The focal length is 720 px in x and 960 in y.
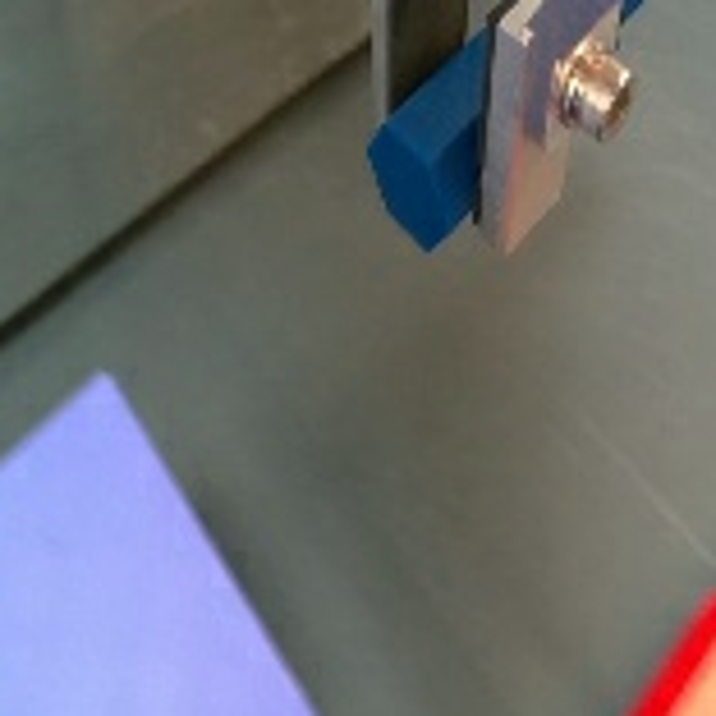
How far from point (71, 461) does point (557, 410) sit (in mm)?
125

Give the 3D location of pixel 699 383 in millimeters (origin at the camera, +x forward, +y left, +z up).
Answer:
(200, -99, -6)

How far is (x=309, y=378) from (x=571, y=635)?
0.088 metres

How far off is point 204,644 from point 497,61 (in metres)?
0.090

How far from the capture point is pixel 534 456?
0.196 m

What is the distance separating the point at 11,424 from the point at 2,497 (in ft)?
0.250

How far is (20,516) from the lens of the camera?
0.141 metres

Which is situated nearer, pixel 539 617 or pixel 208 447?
pixel 539 617

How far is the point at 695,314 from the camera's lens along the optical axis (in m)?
0.209

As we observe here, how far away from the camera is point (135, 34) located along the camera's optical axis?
223 millimetres

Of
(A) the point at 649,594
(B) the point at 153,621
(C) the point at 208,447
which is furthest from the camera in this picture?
(C) the point at 208,447

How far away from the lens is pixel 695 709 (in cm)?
14.8

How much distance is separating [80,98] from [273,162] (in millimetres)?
61

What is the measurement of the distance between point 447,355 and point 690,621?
0.083 m

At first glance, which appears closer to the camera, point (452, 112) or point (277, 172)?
point (452, 112)

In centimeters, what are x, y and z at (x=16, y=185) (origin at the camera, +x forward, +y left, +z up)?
(21.4, 9.8, 3.8)

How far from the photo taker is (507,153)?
0.125 meters

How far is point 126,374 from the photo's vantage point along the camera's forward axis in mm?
216

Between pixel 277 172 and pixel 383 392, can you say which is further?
pixel 277 172

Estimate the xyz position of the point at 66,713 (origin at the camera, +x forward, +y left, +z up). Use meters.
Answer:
(0.126, 0.048, -0.044)

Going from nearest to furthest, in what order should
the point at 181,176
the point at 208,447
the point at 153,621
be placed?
the point at 153,621
the point at 208,447
the point at 181,176

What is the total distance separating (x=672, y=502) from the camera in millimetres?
187

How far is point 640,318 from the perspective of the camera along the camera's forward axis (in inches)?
8.27
